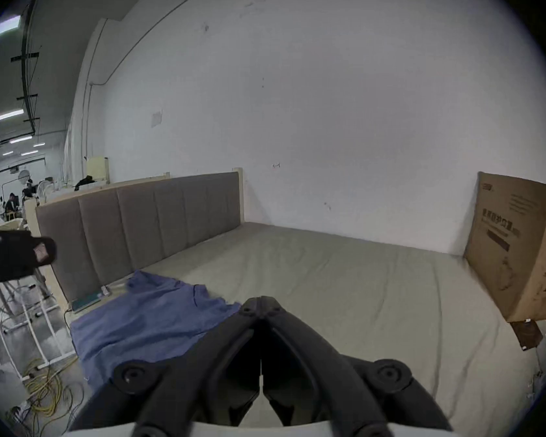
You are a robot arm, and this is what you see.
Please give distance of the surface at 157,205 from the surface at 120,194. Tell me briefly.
Around 17.6 centimetres.
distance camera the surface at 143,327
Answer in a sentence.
The camera is 34.8 centimetres from the surface at 143,327.
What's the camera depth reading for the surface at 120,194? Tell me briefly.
About 52.7 centimetres.
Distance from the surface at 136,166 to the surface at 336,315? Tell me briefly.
About 260.7 centimetres.
